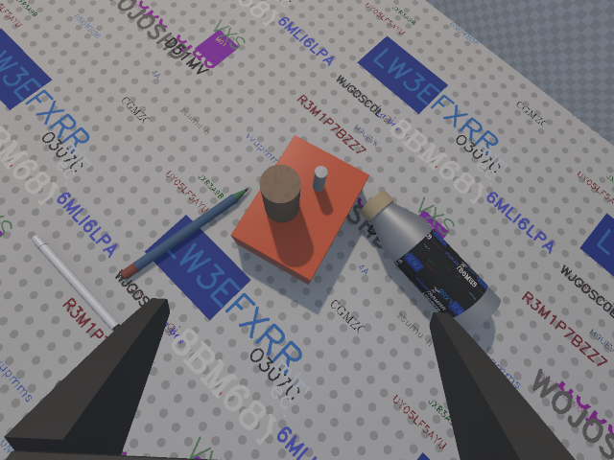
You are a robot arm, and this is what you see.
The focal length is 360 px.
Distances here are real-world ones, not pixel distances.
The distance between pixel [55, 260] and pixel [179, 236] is 110 millimeters.
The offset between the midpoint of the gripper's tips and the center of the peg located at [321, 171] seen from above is 113 millimeters.
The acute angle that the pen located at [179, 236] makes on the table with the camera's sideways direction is 38°.
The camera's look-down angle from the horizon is 76°.
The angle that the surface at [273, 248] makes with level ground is 0°.
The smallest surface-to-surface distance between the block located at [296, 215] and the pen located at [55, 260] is 121 millimeters.
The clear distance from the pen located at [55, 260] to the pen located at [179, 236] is 29 millimeters.
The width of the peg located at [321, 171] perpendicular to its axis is 10 millimeters.
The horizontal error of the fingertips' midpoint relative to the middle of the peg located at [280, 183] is 93 millimeters.
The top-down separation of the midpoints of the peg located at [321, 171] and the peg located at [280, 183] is 37 millimeters.
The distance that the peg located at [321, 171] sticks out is 31 millimeters.
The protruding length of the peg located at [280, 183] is 52 millimeters.
